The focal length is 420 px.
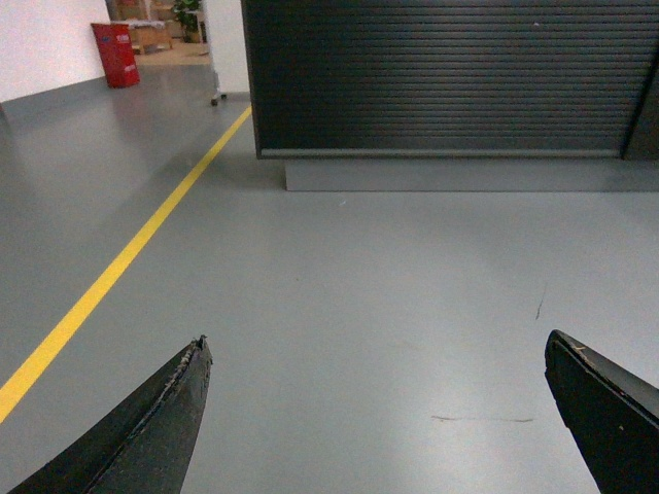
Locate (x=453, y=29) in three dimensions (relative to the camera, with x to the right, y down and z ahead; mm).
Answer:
(357, -707, 1278)

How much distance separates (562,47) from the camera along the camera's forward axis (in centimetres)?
130.5

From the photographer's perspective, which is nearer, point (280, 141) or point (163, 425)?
point (163, 425)

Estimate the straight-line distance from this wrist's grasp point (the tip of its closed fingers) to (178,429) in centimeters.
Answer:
4.6

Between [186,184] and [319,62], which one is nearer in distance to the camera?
[319,62]

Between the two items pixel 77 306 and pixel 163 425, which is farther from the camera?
pixel 77 306

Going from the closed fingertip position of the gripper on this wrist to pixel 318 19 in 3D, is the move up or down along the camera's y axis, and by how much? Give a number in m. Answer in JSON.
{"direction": "up", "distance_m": 0.754}

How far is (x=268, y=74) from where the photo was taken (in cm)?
135.1

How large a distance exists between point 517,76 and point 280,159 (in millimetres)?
842

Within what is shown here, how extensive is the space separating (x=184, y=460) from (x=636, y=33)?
1.708 metres

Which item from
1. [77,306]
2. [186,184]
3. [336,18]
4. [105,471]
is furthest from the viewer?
[186,184]

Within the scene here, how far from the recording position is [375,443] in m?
0.696

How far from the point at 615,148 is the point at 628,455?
1.726 meters

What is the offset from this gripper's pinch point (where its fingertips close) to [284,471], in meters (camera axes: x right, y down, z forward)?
(-0.095, 0.322, 0.551)

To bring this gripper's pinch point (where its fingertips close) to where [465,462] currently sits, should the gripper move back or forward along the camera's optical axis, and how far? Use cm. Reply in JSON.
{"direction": "forward", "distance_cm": 56.6}

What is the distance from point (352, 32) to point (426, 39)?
23.4 cm

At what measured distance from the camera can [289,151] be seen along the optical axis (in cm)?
147.4

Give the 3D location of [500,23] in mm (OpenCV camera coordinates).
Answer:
(502, -723, 1271)

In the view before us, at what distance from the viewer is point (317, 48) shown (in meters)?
1.308

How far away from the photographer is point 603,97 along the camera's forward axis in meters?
1.379

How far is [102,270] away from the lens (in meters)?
1.132

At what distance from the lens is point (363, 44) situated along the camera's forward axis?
130.0 centimetres

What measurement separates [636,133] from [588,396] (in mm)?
1727

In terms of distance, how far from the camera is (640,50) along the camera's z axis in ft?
4.294

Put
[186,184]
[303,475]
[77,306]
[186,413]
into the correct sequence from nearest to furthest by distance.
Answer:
[186,413], [303,475], [77,306], [186,184]

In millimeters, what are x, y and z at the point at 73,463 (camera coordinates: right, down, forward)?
(-42, 33, 65)

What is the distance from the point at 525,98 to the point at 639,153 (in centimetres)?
48.4
